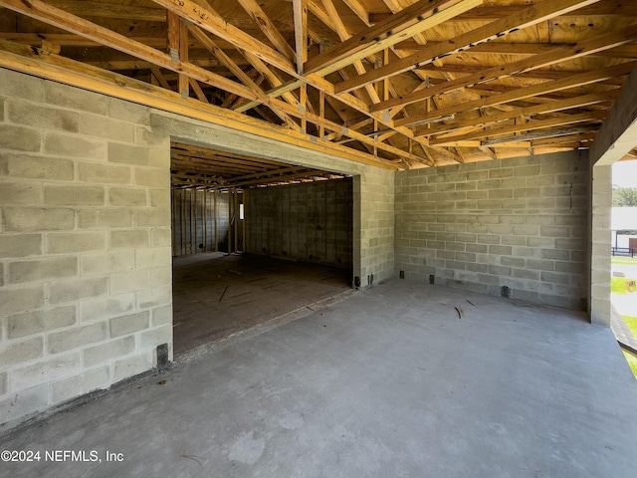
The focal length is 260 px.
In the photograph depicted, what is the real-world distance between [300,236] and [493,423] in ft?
24.1

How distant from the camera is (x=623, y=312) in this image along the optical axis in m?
9.50

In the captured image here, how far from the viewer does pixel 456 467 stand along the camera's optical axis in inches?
60.0

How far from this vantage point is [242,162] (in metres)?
5.72

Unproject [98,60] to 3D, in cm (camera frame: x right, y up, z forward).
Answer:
(-194, 157, 233)

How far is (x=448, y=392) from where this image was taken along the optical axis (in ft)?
7.16

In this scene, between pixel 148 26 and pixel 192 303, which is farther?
pixel 192 303

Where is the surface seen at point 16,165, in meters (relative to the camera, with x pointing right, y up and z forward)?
(-2.09, 0.51, 1.83)

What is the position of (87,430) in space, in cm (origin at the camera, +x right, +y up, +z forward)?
(-157, -130, 179)

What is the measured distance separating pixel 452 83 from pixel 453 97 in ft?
3.72

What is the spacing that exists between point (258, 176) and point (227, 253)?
415cm

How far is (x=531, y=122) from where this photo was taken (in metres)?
3.23

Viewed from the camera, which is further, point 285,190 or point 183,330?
point 285,190

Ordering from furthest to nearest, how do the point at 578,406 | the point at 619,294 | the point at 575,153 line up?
1. the point at 619,294
2. the point at 575,153
3. the point at 578,406

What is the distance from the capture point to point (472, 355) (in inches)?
109

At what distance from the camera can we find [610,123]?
8.85ft

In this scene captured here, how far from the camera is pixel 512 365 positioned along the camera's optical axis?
2.57 metres

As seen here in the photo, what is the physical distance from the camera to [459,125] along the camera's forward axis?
3.34m

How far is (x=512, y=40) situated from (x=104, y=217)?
364 centimetres

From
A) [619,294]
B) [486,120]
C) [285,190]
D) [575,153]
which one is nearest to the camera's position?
[486,120]

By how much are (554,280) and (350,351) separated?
12.5 feet

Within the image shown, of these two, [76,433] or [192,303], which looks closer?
[76,433]

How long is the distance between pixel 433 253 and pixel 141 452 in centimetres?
535
